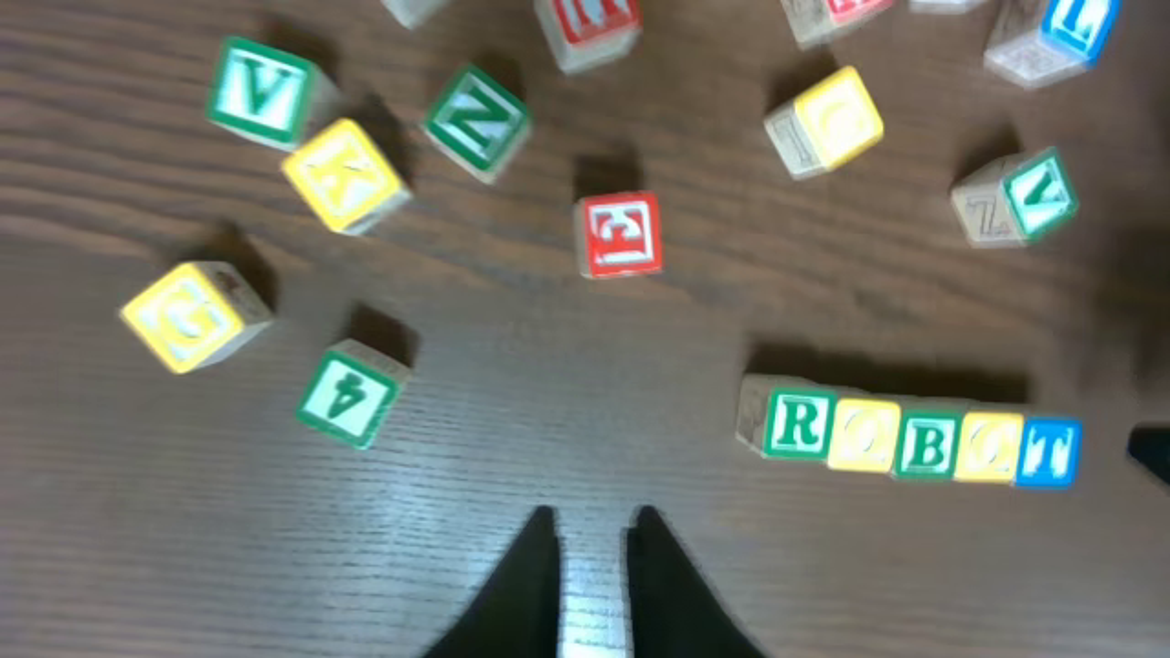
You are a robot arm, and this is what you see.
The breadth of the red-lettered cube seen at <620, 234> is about 1.3 inches.
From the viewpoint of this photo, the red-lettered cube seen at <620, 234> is 9.0 inches away.
